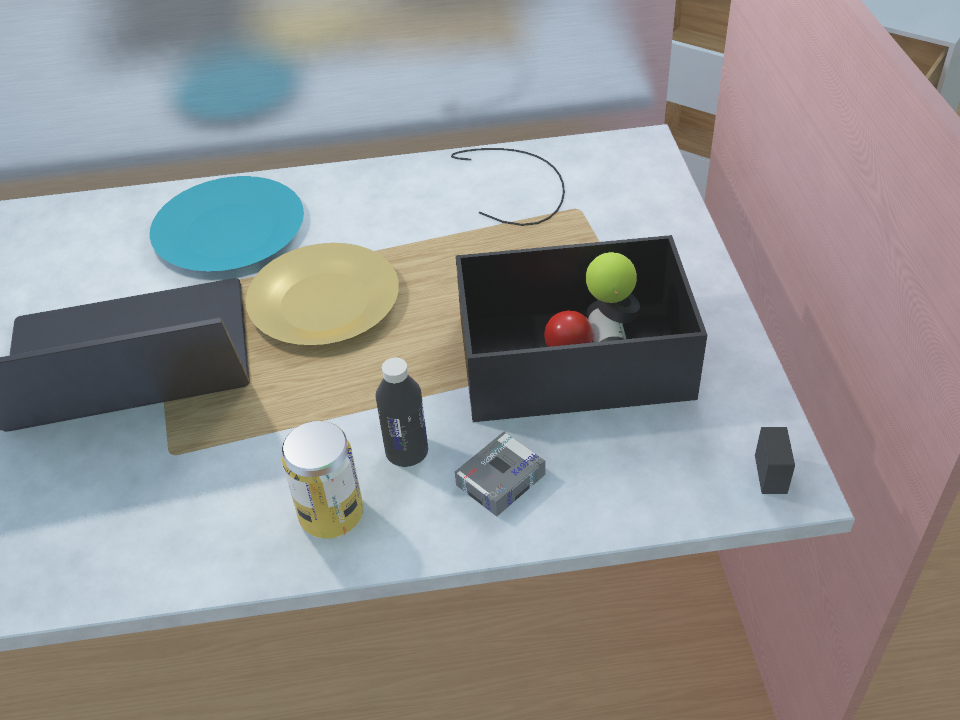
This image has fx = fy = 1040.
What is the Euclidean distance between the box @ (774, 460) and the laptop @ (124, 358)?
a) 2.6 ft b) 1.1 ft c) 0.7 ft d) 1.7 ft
a) 2.6 ft
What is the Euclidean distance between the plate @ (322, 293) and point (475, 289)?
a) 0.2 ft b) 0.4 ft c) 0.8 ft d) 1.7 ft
c) 0.8 ft
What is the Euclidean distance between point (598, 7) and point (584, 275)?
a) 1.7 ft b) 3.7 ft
a) 1.7 ft
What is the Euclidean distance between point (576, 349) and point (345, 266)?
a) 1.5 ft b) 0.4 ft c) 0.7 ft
a) 1.5 ft
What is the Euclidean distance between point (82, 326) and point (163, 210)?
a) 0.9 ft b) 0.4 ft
a) 0.9 ft
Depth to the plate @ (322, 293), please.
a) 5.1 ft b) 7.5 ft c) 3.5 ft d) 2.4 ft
a) 5.1 ft
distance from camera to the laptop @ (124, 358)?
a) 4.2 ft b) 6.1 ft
a) 4.2 ft
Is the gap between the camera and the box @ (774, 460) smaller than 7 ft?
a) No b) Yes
b) Yes
